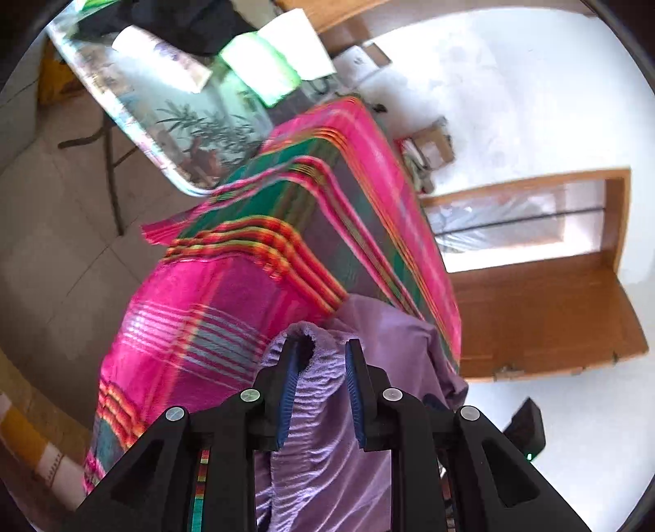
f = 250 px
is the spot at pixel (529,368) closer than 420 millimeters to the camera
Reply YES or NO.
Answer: NO
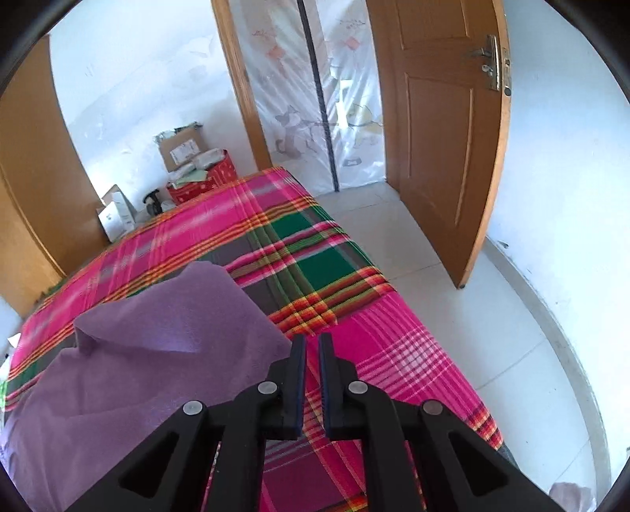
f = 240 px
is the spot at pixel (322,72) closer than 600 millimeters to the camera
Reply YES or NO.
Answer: NO
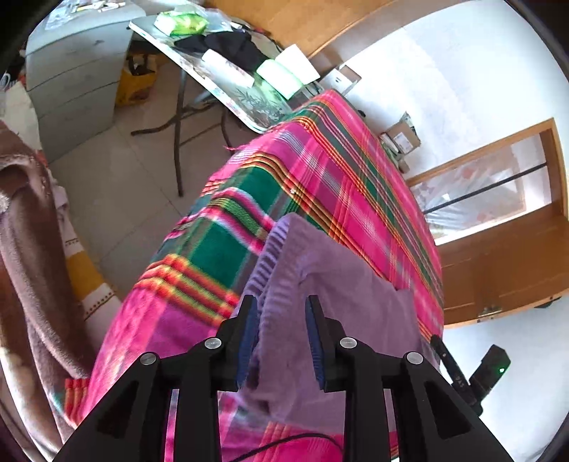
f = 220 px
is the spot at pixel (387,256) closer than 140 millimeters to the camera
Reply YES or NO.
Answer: NO
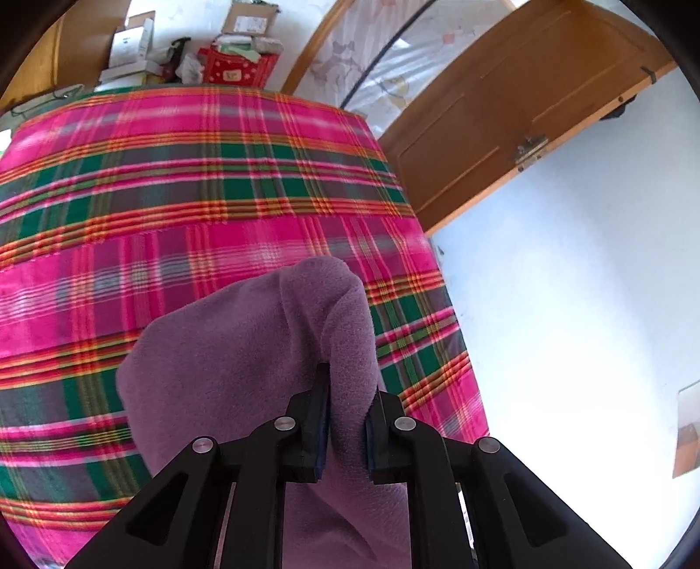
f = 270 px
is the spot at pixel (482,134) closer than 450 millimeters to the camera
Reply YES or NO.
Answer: NO
